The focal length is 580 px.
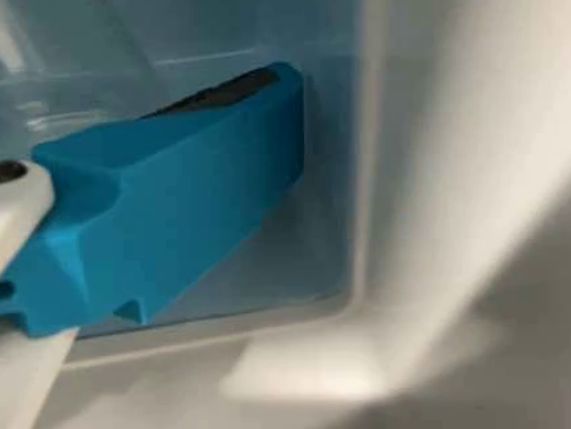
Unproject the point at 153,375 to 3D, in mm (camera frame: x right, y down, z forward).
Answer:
(-35, 42, 154)

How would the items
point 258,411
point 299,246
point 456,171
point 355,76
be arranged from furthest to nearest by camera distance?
point 299,246
point 258,411
point 355,76
point 456,171

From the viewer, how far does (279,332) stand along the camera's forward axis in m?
0.16

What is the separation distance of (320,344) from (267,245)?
3.5cm

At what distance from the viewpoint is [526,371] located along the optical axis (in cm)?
8.0

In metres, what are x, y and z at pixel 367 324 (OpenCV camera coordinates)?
(0.021, 0.029, 0.150)

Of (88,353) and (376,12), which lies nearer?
(376,12)

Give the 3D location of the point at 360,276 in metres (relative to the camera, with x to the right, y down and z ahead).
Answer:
(0.019, 0.016, 0.149)

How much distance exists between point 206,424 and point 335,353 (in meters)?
0.04

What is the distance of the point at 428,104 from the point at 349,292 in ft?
0.26

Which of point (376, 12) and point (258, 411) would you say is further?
point (258, 411)

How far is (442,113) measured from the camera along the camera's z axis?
3.30 inches

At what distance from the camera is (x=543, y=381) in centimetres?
7.7

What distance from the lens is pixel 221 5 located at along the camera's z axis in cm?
21.6

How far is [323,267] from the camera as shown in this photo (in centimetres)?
16.4

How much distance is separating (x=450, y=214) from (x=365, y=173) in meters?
0.04

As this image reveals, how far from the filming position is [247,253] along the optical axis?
173mm

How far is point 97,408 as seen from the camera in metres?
0.15

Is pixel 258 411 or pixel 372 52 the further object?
pixel 258 411

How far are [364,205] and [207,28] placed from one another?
12.3 centimetres

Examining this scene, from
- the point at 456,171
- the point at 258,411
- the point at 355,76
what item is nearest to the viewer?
the point at 456,171

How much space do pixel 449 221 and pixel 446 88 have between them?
2.2 cm

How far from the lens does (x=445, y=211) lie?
3.60 inches
